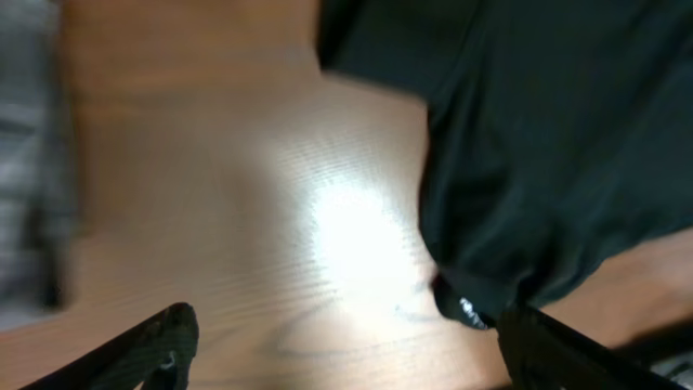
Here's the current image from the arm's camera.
To have my jaws aim straight at the black cloth seen at (552,80), which way in my camera view: up or down?
A. up B. down
A
Tell me which way, left or right, the TCP should go for the black cloth seen at (552,80).
A. left B. right
B
Estimate the distance between the camera and the black cloth seen at (552,80).
A. 419 mm B. 240 mm
B
